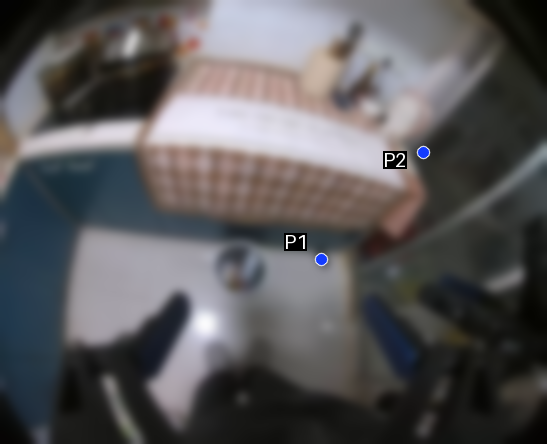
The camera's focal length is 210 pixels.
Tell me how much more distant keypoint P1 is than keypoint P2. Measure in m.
0.526 metres
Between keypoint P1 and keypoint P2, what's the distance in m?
0.911 metres
